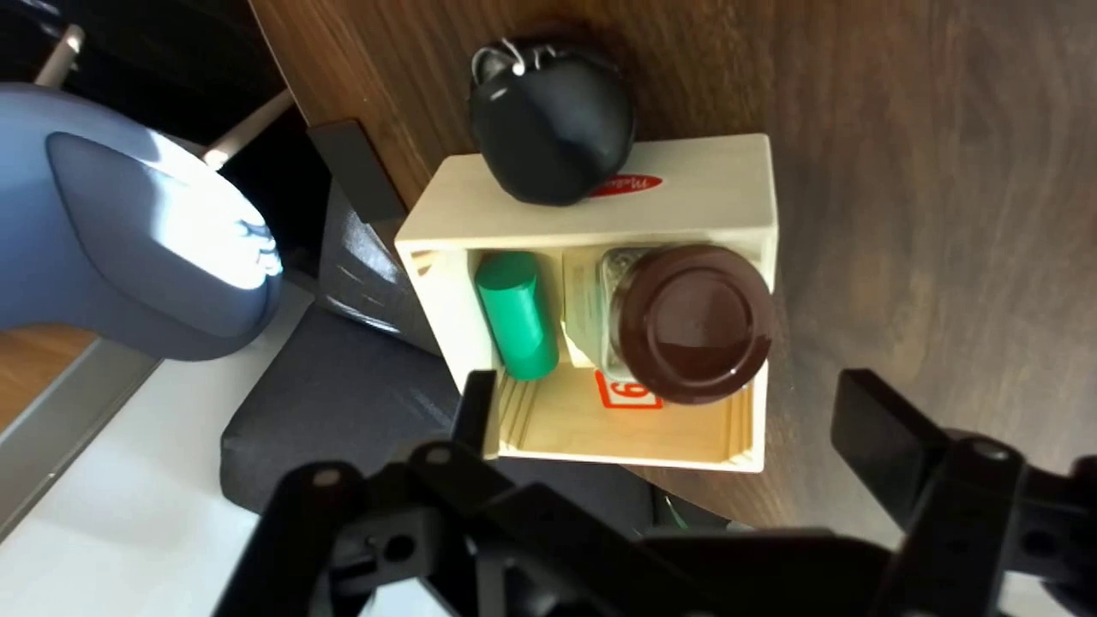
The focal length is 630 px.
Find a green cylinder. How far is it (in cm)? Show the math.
Pixel: (508, 279)
Edge pixels: (490, 324), (546, 307)
Size in the image = sqrt((546 - 490)^2 + (324 - 307)^2) = 59 px
True size ≈ 2.8 cm
Depth = focal length * true size / size in the image = 630 * 2.8 / 59 = 29.9 cm
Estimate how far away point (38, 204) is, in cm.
133.2
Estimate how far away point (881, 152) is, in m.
0.233
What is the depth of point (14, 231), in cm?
133.9
